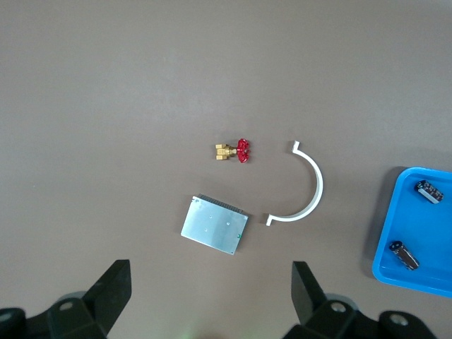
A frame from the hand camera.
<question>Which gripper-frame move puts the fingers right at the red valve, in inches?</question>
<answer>right 1.7 in / up 3.3 in / forward 16.8 in</answer>
